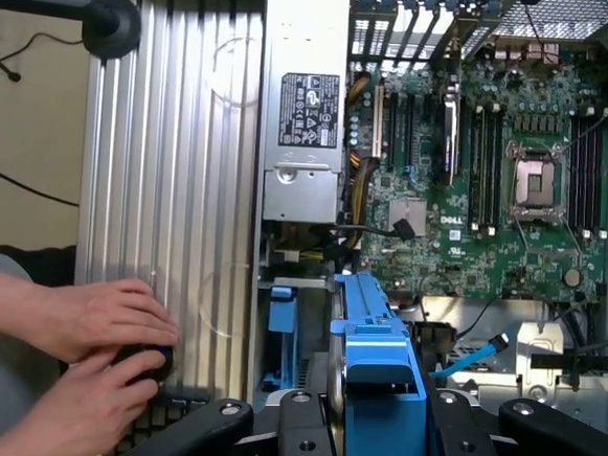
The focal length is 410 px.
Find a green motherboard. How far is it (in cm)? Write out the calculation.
Pixel: (528, 144)
Endpoints: (477, 58), (477, 296)
Size in the image = 296 - 58 = 238 px
Real size ≈ 29.4 cm
Depth = focal length * real size / size in the image = 410 * 29.4 / 238 = 50.6 cm
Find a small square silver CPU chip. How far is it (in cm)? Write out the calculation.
Pixel: (408, 209)
Endpoints: (388, 217), (426, 217)
Size in the image = 426 - 388 = 38 px
Real size ≈ 4.5 cm
Depth = focal length * real size / size in the image = 410 * 4.5 / 38 = 48.6 cm
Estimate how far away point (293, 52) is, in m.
0.357
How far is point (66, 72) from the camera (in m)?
1.396
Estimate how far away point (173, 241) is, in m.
0.526
